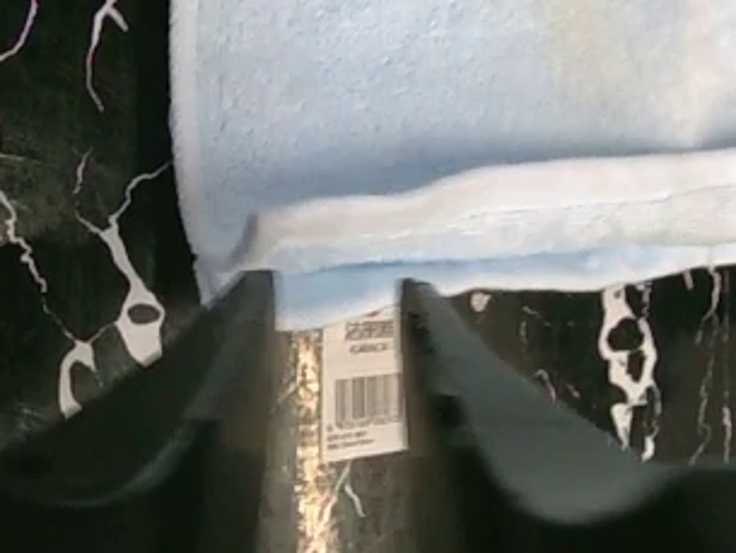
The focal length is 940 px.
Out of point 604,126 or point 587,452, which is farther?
point 604,126

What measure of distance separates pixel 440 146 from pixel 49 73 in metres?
0.100

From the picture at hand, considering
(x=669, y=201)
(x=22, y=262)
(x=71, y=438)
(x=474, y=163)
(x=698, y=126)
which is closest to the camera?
(x=71, y=438)

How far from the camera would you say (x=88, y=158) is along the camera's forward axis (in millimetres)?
196

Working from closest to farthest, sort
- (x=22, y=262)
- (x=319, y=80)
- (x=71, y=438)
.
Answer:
(x=71, y=438) → (x=22, y=262) → (x=319, y=80)

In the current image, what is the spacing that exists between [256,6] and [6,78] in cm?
5.8

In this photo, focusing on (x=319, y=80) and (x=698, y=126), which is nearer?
(x=319, y=80)

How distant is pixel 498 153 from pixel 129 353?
112 mm

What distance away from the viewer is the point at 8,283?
189 millimetres

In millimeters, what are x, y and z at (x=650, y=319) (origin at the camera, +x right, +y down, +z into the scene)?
(90, 13, 304)

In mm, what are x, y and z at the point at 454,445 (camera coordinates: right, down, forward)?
(8, 15, 84)

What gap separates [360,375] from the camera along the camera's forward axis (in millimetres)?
240

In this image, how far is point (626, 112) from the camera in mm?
285

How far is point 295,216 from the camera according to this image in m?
0.196

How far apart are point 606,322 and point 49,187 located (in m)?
0.174

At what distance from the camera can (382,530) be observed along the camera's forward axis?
248 millimetres

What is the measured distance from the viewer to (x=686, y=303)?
314mm

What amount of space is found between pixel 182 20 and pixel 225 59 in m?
0.013

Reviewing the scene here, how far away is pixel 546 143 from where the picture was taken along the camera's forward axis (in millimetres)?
265

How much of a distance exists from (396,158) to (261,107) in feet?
0.131

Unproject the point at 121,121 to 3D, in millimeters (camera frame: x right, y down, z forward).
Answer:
(-53, -33, 199)

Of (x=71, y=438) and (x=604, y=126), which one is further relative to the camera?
(x=604, y=126)

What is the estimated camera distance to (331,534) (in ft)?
0.781
